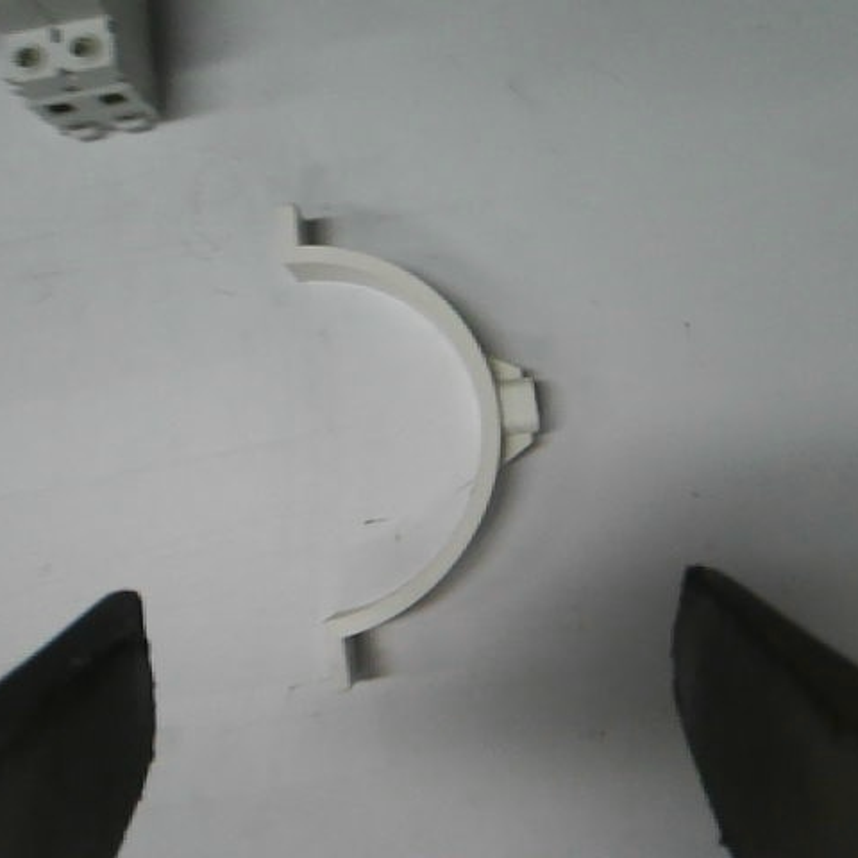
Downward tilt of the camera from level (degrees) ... 82
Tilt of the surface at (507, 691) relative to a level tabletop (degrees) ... 0
